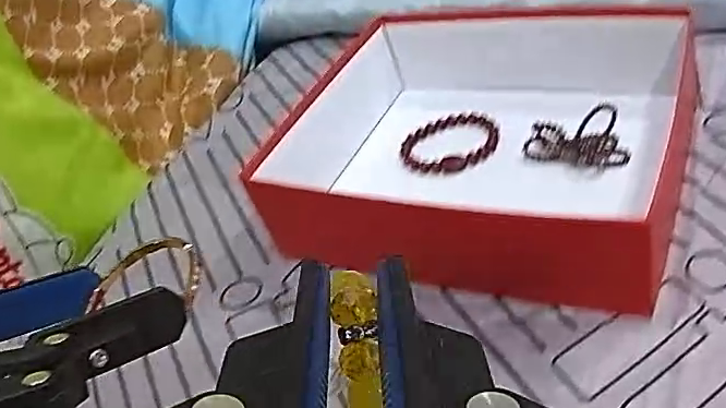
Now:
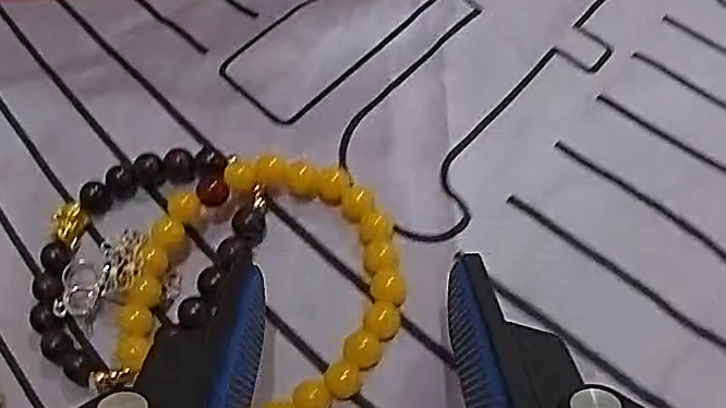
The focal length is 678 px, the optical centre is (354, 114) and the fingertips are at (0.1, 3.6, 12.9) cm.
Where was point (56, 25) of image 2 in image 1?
[439, 308]
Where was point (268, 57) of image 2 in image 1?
[581, 357]
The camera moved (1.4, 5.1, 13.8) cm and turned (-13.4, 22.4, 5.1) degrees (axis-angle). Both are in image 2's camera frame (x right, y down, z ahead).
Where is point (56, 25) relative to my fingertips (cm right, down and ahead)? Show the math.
Same point in image 1: (439, 308)
Lens distortion: too large to triangulate
Depth by eye ~ 20.8 cm
Right of the camera ~ -9.9 cm
Down from the camera ~ -2.9 cm
From the fingertips = (right, down, depth) - fingertips = (-9.9, -2.9, 20.8) - (0.1, 3.6, 12.9) = (-10.0, -6.5, 7.9) cm
Would closing now pinch that exact spot? no
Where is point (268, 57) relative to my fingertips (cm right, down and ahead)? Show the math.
Same point in image 1: (581, 357)
Lens distortion: too large to triangulate
Depth by eye ~ 18.6 cm
Right of the camera = (x - centre x) * depth / focal length = (268 - 354) * 18.6 / 678 = -2.4 cm
Down from the camera = (y - centre y) * depth / focal length = (57 - 114) * 18.6 / 678 = -1.6 cm
From the fingertips = (right, down, depth) - fingertips = (-2.4, -1.6, 18.6) - (0.1, 3.6, 12.9) = (-2.5, -5.2, 5.7) cm
Would closing now pinch that exact spot? no
